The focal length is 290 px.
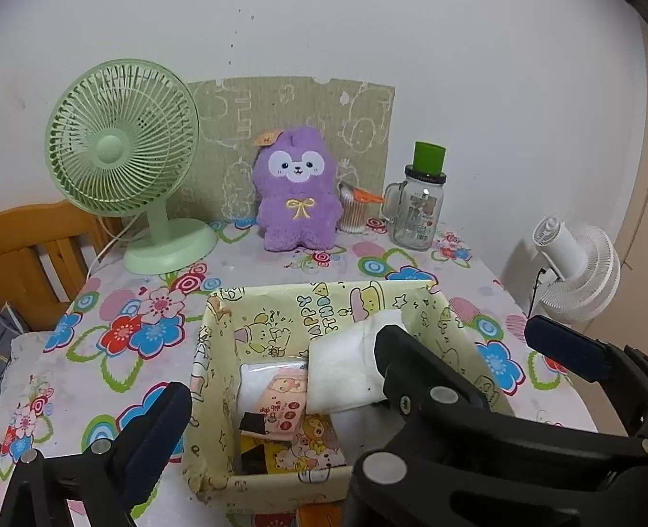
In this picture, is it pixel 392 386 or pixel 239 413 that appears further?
pixel 239 413

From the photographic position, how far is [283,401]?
0.208 m

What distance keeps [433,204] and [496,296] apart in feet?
0.596

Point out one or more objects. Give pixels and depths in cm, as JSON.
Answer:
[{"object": "yellow cartoon-print box", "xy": [218, 375], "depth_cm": 18.2}, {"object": "folded white cloth", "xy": [342, 366], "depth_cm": 21.3}, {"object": "cotton-swab cup", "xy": [354, 210], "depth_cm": 52.1}, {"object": "green desk fan", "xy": [122, 160], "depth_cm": 27.2}, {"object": "green lid", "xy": [429, 159], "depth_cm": 43.5}, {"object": "pink packet", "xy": [285, 406], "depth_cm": 20.2}]

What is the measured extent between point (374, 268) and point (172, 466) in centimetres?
37.4

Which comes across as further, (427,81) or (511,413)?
(427,81)

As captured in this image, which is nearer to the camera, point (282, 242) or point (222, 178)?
point (282, 242)

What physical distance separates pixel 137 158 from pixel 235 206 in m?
0.288

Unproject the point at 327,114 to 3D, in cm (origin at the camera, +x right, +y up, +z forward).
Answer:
(1.0, 28.1, 50.1)

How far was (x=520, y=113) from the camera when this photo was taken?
0.523 metres

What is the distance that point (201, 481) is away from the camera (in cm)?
9.9

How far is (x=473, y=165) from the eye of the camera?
590mm

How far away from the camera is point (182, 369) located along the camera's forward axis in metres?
0.264

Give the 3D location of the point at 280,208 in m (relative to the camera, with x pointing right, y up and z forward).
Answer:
(-0.066, 0.087, 0.449)

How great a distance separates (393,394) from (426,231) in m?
0.443

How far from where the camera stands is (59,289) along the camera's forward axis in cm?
54.7

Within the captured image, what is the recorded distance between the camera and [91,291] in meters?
0.355

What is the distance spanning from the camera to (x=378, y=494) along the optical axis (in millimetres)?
38
